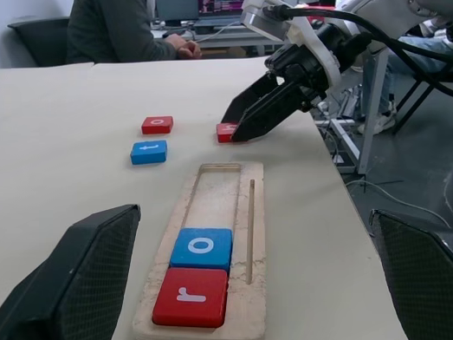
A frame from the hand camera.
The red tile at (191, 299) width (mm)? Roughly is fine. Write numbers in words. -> thirty millimetres
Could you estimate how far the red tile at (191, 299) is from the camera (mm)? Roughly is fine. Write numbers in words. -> one hundred fifty-one millimetres
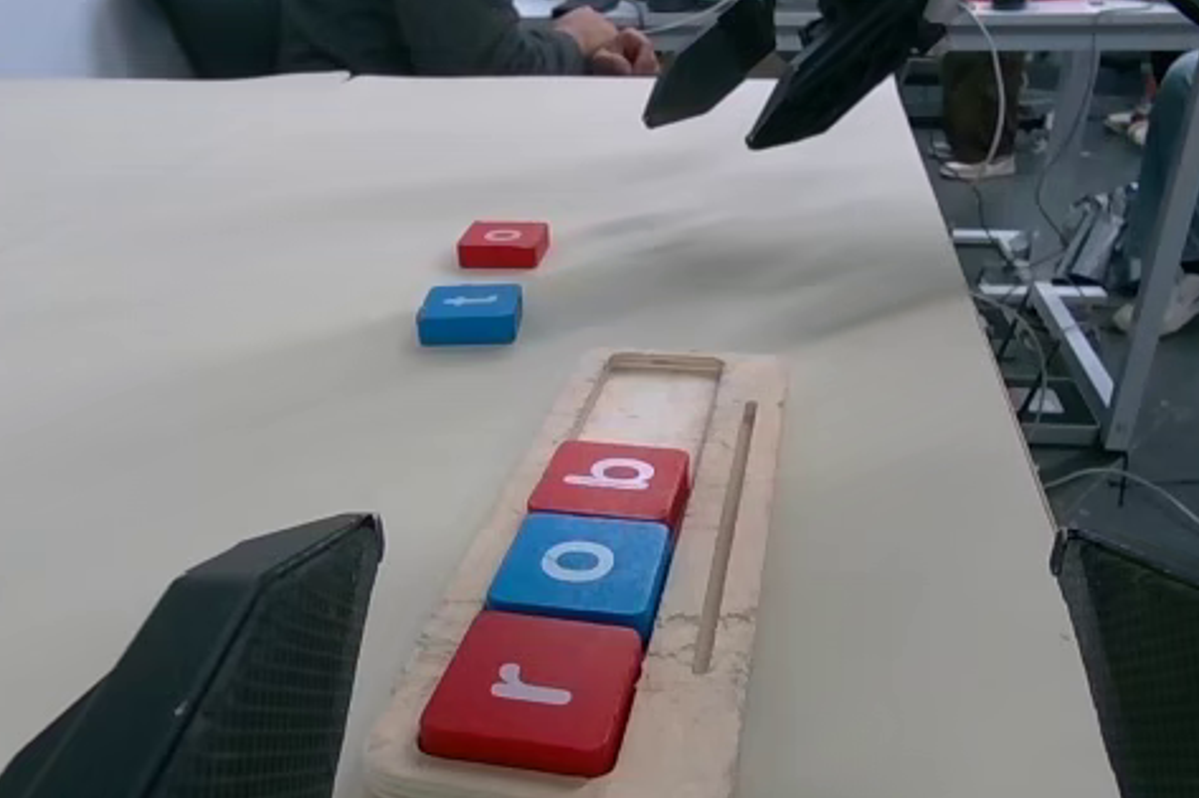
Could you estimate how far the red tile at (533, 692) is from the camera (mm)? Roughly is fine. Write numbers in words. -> one hundred fifty-six millimetres
